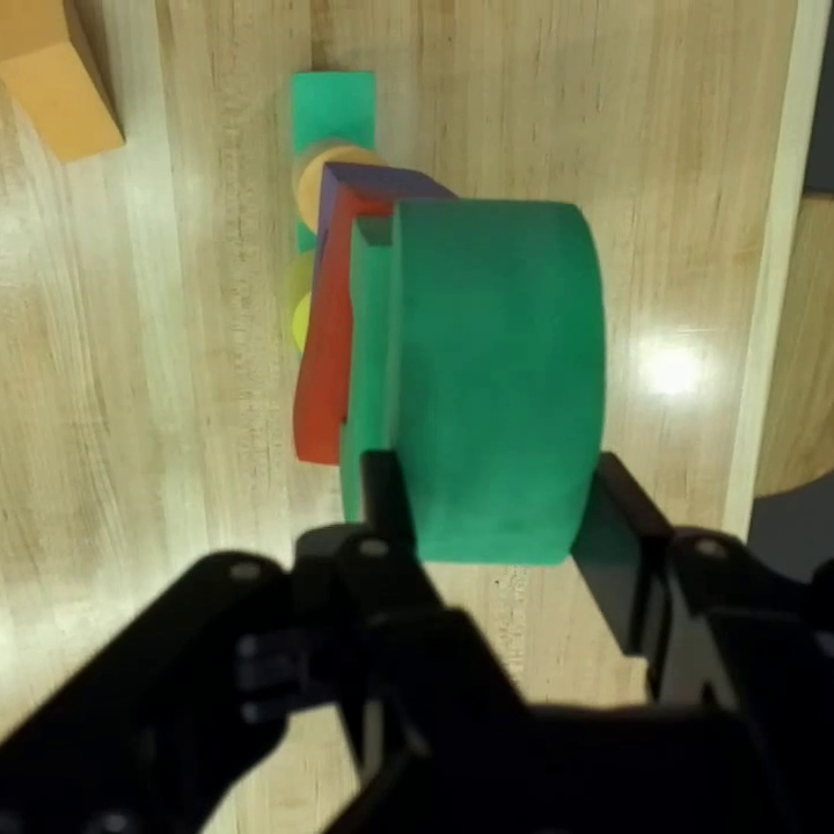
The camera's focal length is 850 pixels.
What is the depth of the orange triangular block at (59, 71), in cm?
41.6
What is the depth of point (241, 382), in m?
0.525
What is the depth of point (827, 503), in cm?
112.2
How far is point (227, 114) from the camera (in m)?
0.470
